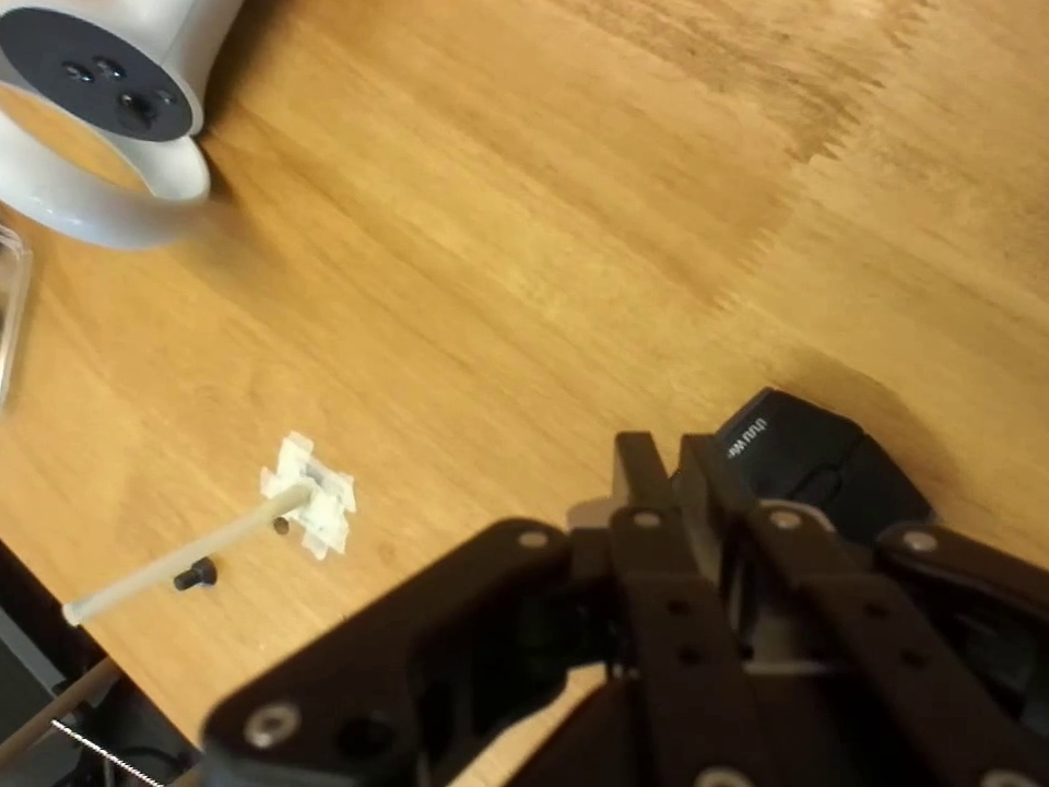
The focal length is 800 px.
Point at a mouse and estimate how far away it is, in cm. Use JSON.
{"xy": [805, 457], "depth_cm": 21.5}
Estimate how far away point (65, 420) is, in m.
0.403
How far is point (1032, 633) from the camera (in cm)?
10.4
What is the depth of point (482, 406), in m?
0.282
